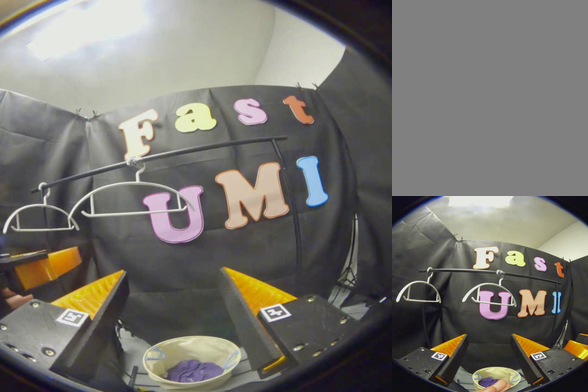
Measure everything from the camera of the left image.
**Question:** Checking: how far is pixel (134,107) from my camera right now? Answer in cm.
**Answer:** Around 98.0 centimeters.

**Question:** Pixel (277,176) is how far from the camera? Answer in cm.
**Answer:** Depth: 80.2 centimeters.

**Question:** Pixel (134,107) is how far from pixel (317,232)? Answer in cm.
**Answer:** Around 141.3 centimeters, point to point.

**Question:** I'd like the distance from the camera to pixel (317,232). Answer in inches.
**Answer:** Maybe 29.6 inches.

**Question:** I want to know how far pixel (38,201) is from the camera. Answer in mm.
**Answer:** Pixel (38,201) sits about 548 millimeters away.

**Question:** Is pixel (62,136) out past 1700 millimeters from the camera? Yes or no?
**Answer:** no

